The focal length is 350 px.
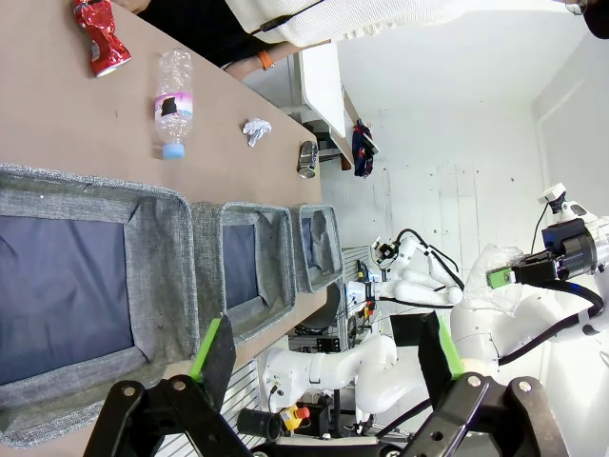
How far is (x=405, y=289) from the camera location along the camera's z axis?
7.304ft

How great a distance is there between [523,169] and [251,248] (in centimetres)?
372.0

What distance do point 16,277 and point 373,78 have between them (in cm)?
331.0

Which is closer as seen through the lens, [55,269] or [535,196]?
[55,269]

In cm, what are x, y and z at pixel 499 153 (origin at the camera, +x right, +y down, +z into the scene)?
(216.3, -90.4, 341.9)

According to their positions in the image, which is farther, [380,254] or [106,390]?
[380,254]

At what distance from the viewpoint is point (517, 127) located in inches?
130.89

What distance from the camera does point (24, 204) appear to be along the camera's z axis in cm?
25.8

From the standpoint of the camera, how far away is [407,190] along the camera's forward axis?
3.770m

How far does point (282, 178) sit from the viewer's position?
90.5 centimetres

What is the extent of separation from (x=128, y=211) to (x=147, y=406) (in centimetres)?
36.8

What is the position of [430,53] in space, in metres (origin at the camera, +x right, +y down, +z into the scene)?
(1.016, -1.488, 2.462)

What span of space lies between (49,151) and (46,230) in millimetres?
88

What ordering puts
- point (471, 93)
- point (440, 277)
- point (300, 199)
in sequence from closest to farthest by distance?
point (300, 199) → point (440, 277) → point (471, 93)

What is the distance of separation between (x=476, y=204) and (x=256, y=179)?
3.415 m

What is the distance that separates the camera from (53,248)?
29.7cm

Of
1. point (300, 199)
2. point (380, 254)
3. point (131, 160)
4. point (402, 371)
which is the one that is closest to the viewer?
point (131, 160)

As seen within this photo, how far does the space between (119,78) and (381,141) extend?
3.748 metres

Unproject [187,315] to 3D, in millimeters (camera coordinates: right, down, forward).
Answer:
(-150, 102, 406)

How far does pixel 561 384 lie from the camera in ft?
8.888

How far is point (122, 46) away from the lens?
331 mm

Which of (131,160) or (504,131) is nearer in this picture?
(131,160)

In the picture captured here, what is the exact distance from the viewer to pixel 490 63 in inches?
96.36
